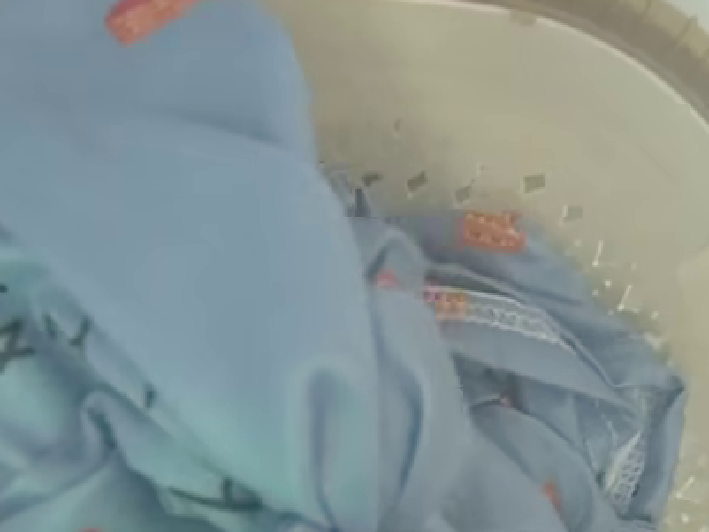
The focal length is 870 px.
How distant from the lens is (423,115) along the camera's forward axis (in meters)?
0.195

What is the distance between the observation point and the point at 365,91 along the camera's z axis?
0.619ft

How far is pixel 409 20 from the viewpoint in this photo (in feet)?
0.585

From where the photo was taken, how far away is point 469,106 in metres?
0.196

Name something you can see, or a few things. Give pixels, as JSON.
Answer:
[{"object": "clothes", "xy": [138, 297]}]

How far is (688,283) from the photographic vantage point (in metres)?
0.207

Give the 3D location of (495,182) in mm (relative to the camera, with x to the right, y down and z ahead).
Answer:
(33, -19, 210)

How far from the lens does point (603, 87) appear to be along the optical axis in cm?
19.0

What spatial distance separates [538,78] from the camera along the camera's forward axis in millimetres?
191

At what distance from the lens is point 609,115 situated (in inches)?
7.64
